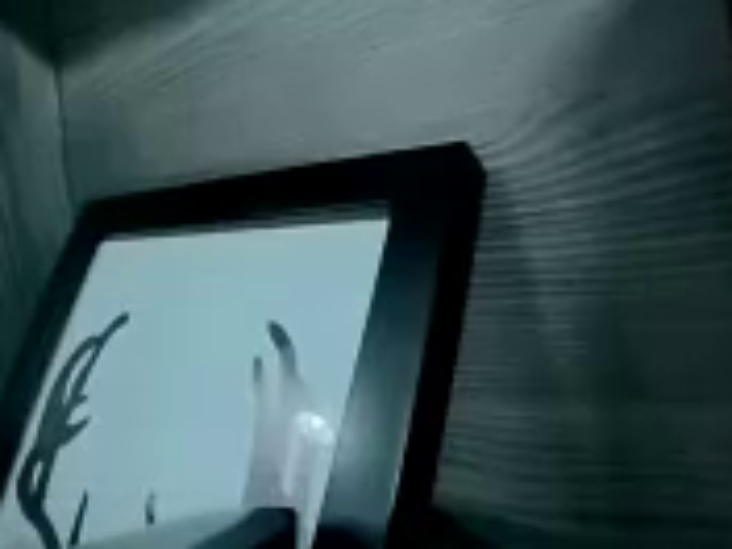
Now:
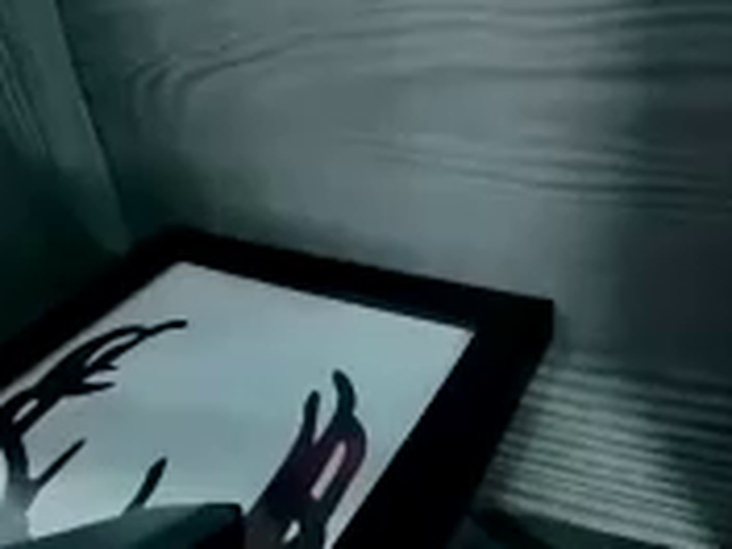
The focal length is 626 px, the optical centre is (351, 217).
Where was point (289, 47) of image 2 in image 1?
hidden
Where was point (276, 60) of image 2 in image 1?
hidden
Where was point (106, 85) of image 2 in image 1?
hidden
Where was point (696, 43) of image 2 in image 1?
[654, 497]
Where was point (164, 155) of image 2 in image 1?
hidden
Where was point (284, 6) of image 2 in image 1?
hidden
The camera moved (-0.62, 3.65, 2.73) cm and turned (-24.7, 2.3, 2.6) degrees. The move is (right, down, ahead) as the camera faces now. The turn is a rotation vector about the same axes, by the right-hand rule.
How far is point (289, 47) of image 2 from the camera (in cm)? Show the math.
In image 1: hidden, so can't triangulate
Depth ~ 17.4 cm
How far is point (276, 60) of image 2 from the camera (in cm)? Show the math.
In image 1: hidden, so can't triangulate
Depth ~ 17.8 cm
